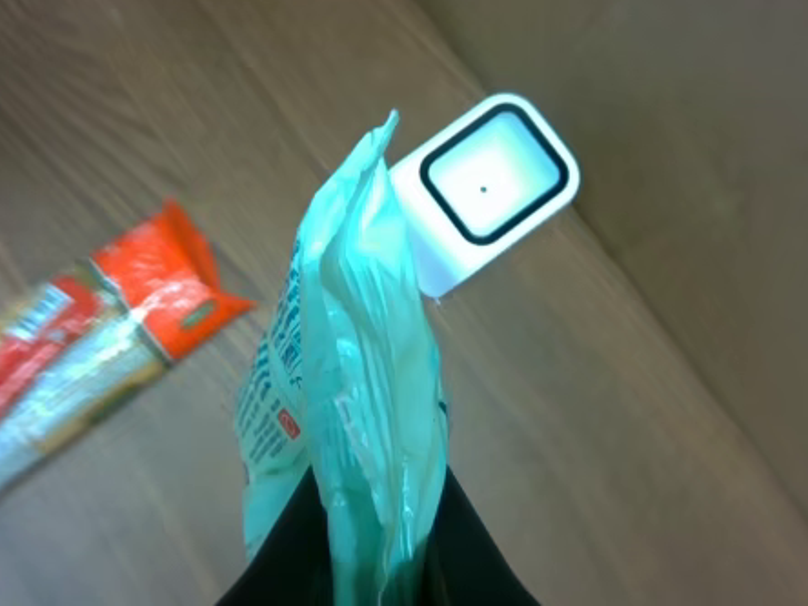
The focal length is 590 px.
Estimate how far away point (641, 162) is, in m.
0.415
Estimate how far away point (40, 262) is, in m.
0.371
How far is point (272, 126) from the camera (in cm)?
43.8
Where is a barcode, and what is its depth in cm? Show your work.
Pixel: (44, 312)
Endpoints: (20, 337), (59, 292)
Size in pixels = √((59 − 20)² + (337 − 292)²) = 60 px
Real size ≈ 3.1 cm
Depth = focal length × real size / size in pixels = 590 × 3.1 / 60 = 30.5 cm
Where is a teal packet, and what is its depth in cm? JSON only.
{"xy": [341, 415], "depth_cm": 7.4}
